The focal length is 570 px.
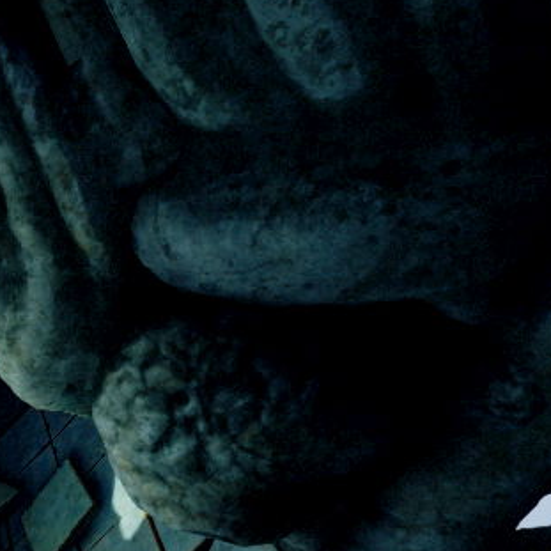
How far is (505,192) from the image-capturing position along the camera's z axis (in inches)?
78.9

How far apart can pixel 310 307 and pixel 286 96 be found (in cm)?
96

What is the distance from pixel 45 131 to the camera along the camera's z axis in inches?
82.5

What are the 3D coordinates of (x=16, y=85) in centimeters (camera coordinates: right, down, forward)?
(-100, -73, 205)

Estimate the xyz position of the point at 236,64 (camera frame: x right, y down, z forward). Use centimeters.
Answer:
(-13, -68, 181)

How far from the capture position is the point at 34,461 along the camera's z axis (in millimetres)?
6343

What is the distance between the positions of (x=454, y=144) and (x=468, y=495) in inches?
80.1

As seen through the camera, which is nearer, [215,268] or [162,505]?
[215,268]

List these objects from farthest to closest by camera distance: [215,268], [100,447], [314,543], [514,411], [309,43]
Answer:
[100,447]
[314,543]
[514,411]
[215,268]
[309,43]

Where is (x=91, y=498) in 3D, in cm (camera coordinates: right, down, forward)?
(-181, 217, 540)

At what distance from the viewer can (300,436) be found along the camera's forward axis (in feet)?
8.31

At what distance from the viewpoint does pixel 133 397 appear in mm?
2466

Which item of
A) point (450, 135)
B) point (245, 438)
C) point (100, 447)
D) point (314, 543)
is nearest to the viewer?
point (450, 135)

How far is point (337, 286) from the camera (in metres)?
2.20

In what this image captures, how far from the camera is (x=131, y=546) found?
497 centimetres

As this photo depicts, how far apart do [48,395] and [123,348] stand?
0.61 meters

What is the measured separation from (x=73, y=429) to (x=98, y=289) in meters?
4.42

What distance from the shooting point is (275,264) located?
7.00 ft

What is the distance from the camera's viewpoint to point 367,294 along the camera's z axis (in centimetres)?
225

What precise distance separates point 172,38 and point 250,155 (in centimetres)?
50

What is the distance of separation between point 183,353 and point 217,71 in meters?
1.19

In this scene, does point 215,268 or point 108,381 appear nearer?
point 215,268

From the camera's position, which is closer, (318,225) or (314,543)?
(318,225)
